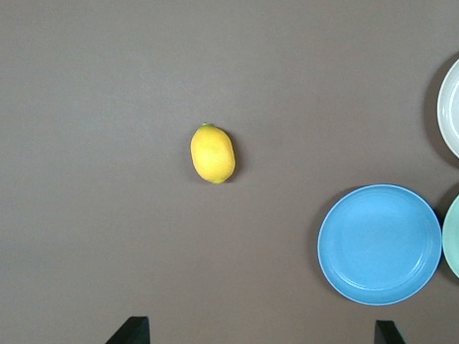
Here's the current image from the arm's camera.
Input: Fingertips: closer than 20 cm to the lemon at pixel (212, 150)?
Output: nope
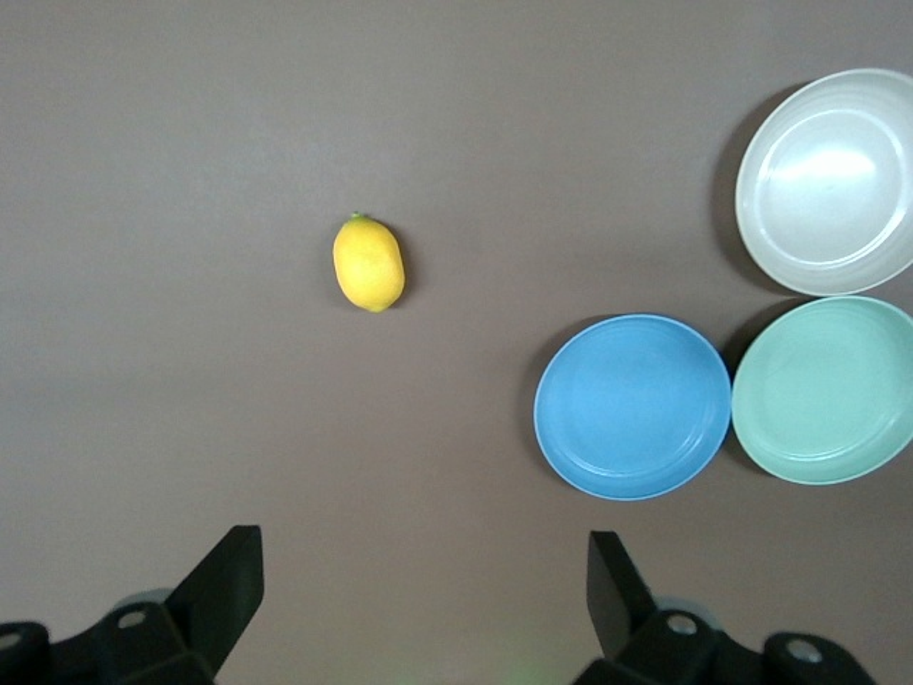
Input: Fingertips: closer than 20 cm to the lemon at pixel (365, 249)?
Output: nope
